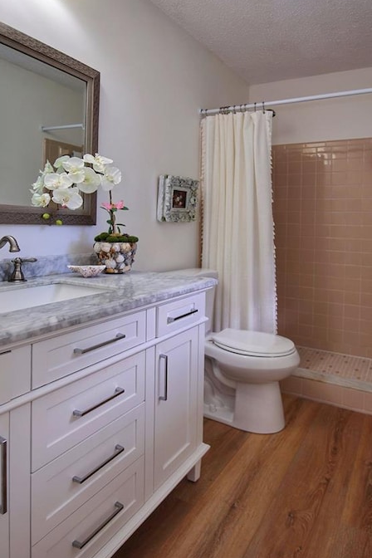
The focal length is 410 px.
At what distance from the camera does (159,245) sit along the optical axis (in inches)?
95.3

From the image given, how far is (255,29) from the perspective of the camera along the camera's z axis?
2513 mm

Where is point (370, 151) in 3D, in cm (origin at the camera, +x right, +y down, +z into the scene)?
(137, -94, 306)

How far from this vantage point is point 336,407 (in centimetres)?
258

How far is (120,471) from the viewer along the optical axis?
1256mm

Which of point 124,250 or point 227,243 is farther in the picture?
point 227,243

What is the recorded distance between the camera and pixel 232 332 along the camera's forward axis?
2.52 metres

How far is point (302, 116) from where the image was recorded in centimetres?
330

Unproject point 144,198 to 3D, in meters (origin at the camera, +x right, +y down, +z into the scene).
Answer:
(-0.22, -0.44, 2.27)

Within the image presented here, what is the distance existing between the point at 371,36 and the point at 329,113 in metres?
0.67

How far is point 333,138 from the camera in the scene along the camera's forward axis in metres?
3.19

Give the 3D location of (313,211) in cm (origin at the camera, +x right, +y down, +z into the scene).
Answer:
(102, -54, 329)

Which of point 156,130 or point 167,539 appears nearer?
point 167,539

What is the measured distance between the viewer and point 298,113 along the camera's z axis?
331 cm

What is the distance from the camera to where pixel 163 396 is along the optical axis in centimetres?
147

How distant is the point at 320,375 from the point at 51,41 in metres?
2.38

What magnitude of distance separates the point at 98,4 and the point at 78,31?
0.22m

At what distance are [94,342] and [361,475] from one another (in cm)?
150

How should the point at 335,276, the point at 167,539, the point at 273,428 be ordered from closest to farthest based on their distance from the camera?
the point at 167,539 → the point at 273,428 → the point at 335,276

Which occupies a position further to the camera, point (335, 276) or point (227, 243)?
point (335, 276)

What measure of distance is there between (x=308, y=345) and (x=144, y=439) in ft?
7.52

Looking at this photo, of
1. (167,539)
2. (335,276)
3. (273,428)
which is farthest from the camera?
(335,276)

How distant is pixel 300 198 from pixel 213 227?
1027 millimetres
